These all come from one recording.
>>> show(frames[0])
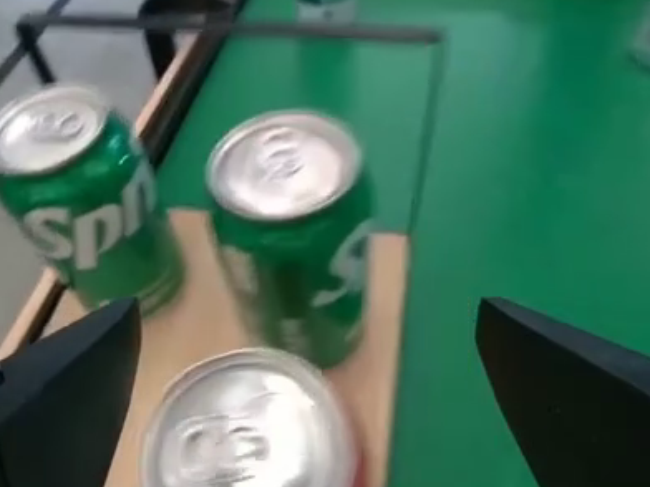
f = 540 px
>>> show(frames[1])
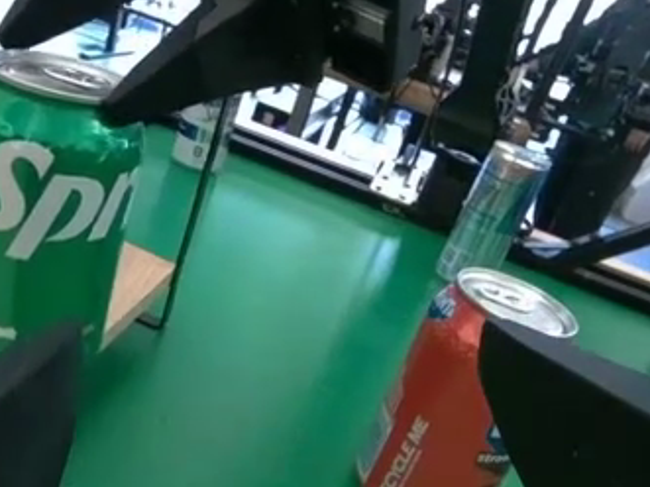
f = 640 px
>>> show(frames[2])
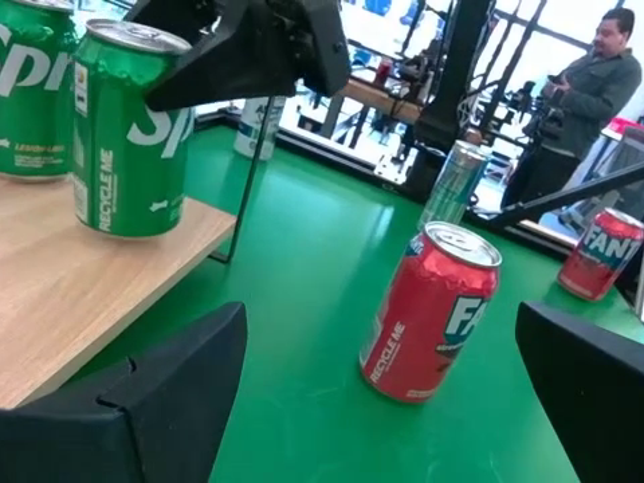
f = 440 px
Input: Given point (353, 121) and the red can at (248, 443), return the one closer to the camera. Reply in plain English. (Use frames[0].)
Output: That's the red can at (248, 443).
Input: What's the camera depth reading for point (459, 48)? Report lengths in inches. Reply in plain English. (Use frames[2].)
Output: The depth is 23.5 inches.
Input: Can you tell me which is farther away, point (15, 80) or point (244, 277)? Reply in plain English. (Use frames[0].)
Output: Point (15, 80) is further away.
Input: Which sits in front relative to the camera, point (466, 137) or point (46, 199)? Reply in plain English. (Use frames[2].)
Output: Point (46, 199) is closest.
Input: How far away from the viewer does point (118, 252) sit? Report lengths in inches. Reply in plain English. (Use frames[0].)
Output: Estimated at 9.4 inches.
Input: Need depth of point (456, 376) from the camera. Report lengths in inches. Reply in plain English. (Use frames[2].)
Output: 14.8 inches.
